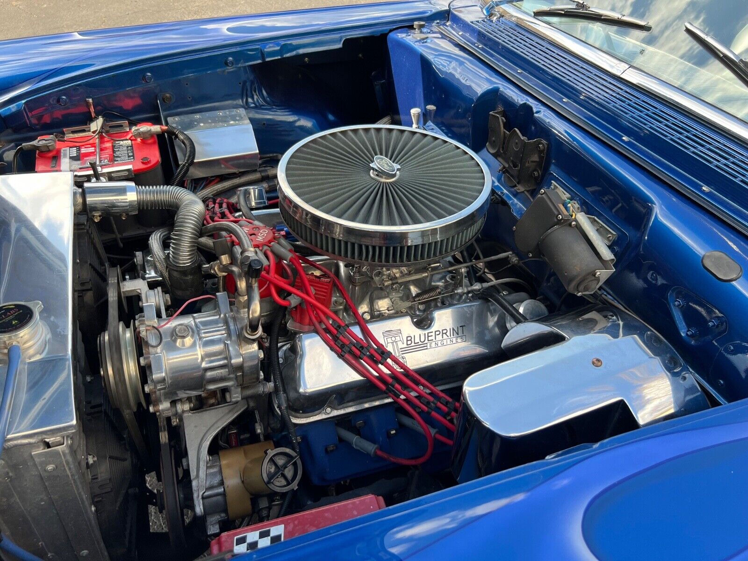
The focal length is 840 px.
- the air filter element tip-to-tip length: 0.35 meters
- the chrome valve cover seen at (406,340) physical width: 0.14 meters
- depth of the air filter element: 1.39 meters
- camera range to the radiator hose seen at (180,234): 1.48 meters
